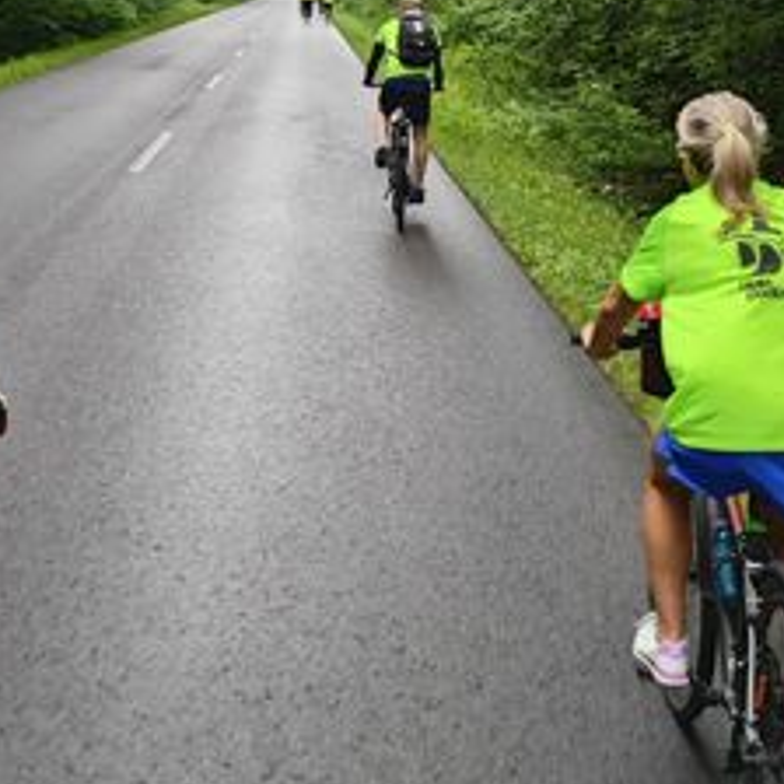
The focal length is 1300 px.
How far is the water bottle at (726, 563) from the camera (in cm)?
356.1
